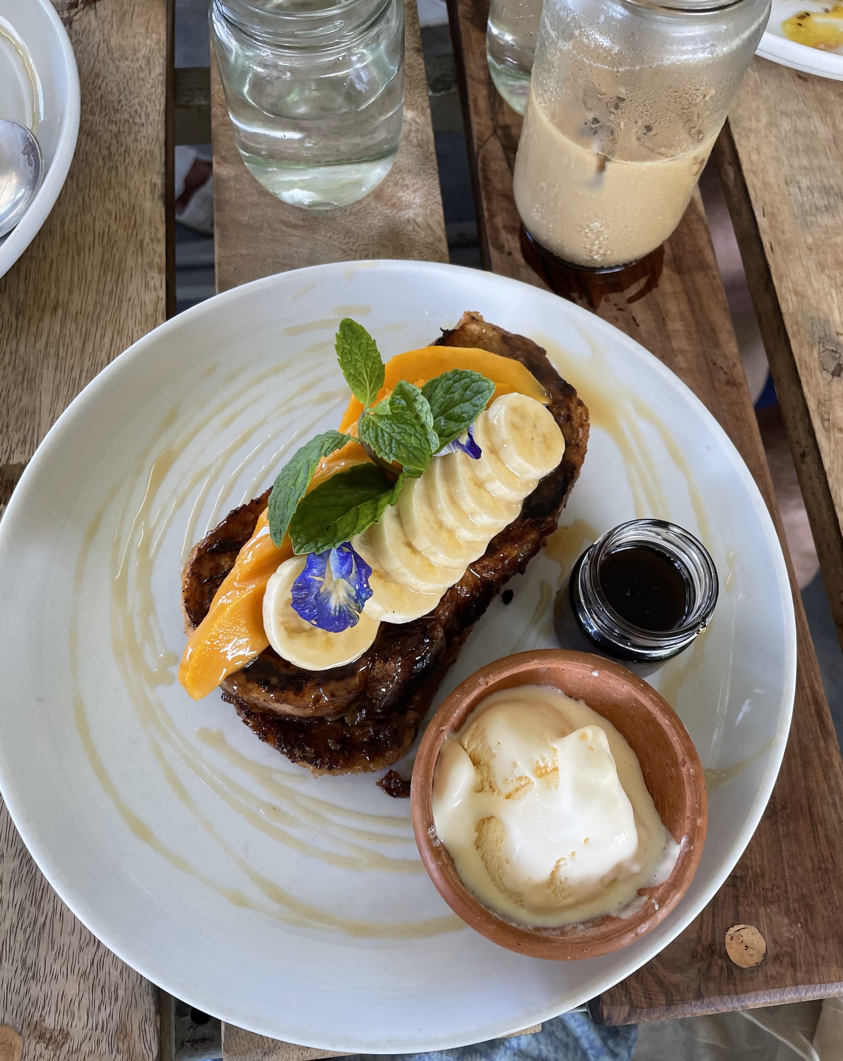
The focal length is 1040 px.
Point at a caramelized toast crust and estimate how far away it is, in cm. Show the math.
Pixel: (405, 651)
Edge pixels: (272, 743), (574, 389)
Span in pixels = sqrt((574 - 272)**2 + (743 - 389)**2) = 465 px
Actual span ~ 14.8 cm
Depth = focal length * actual span / span in pixels = 1040 * 14.8 / 465 = 33.1 cm
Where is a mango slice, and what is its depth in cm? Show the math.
Pixel: (264, 559)
Edge pixels: (178, 677), (471, 349)
Span in pixels = sqrt((471 - 178)**2 + (677 - 349)**2) = 440 px
Actual span ~ 13.3 cm
Depth = focal length * actual span / span in pixels = 1040 * 13.3 / 440 = 31.4 cm
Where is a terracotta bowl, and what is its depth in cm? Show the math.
Pixel: (659, 777)
Edge pixels: (548, 957), (597, 656)
Span in pixels = sqrt((597 - 548)**2 + (957 - 656)**2) = 305 px
Actual span ~ 8.9 cm
Depth = focal length * actual span / span in pixels = 1040 * 8.9 / 305 = 30.3 cm
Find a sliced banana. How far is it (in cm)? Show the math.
Pixel: (426, 534)
Edge pixels: (286, 659), (551, 419)
Span in pixels = sqrt((551 - 286)**2 + (659 - 419)**2) = 358 px
Actual span ~ 10.4 cm
Depth = focal length * actual span / span in pixels = 1040 * 10.4 / 358 = 30.2 cm
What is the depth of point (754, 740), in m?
0.33
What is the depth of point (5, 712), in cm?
32.0
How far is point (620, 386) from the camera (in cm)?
37.3
